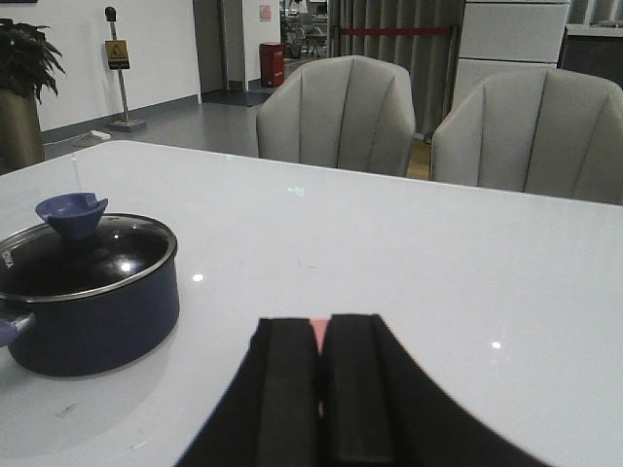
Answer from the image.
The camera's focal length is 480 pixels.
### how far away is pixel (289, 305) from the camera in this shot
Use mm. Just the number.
537

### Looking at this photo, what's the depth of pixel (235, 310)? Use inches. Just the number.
20.8

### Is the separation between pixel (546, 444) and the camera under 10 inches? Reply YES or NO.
NO

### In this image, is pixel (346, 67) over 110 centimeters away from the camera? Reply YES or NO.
YES

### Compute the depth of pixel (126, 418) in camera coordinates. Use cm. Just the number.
39.1

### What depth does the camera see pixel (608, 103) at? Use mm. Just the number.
1140

